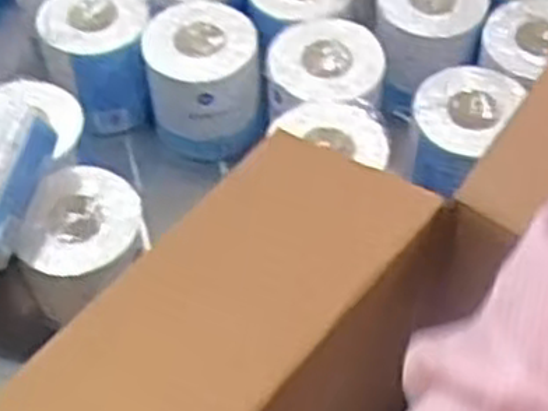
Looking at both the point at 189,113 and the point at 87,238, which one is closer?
the point at 87,238

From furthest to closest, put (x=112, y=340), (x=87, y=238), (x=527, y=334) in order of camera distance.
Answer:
(x=87, y=238), (x=112, y=340), (x=527, y=334)

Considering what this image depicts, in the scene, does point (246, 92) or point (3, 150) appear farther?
point (246, 92)

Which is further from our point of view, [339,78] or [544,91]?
[339,78]

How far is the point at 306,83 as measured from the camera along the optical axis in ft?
2.867

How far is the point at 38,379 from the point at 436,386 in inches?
7.46

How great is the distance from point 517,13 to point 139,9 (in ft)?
1.160

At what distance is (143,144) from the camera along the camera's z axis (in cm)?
97.5

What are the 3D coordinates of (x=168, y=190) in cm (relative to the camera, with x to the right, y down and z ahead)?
(-10.2, -1.4, 97.9)

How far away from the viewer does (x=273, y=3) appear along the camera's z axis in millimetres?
932

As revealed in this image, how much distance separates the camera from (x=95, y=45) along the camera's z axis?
2.915ft

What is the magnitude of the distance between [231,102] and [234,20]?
3.13 inches

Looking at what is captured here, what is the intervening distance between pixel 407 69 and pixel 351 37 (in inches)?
3.55

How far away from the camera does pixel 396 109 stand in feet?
3.276

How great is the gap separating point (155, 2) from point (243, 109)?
136 millimetres

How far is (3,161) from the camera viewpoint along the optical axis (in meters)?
0.705

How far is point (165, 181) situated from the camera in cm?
98.0

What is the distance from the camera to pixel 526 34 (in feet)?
3.043

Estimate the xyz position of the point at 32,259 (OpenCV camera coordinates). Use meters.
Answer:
(-0.180, 0.040, 0.753)

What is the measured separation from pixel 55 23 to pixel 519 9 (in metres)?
0.429

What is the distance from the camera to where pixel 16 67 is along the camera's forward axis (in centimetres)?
113.6

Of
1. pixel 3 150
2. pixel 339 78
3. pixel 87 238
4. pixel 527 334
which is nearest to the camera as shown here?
pixel 527 334

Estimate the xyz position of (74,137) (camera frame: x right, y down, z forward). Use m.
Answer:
(-0.166, -0.057, 0.841)
